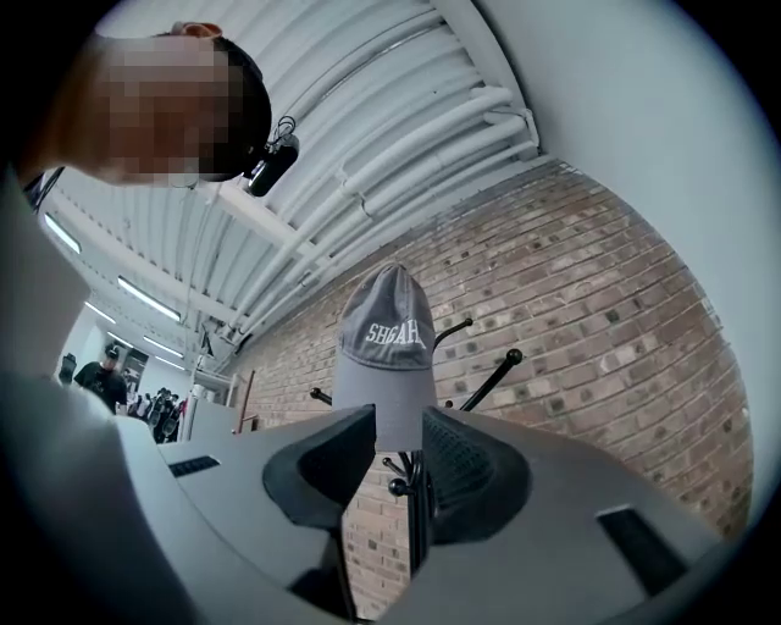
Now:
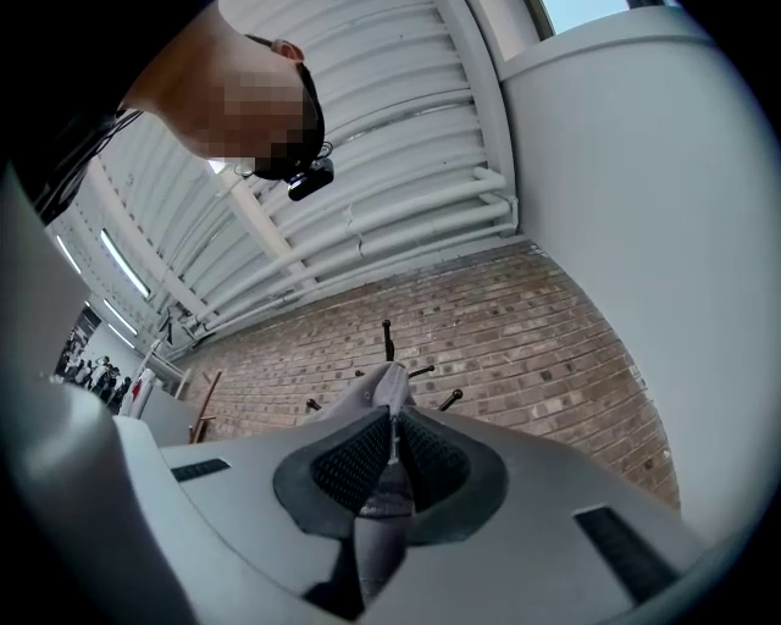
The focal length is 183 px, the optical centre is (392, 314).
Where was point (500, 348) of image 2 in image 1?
[551, 288]
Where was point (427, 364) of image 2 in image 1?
[464, 320]
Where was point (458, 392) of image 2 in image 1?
[513, 355]
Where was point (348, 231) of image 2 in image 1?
[345, 191]
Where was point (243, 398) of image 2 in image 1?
[284, 390]
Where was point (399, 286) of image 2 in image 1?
[417, 239]
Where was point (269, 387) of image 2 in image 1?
[304, 375]
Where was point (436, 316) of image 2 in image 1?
[465, 263]
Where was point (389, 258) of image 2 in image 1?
[399, 210]
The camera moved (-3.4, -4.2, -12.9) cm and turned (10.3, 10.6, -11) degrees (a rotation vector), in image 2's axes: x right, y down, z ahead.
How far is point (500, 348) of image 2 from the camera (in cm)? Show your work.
In image 1: (551, 288)
Lens distortion: too large to triangulate
Depth by eye ≈ 71.3 cm
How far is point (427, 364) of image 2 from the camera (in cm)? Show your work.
In image 1: (464, 320)
Lens distortion: small
Without the rotation = (464, 320) rotated by (-10.3, -10.6, 11) degrees = (423, 362)
Shift in x = 423 - 427 = -4 px, too small to triangulate
Depth by eye ≈ 79.3 cm
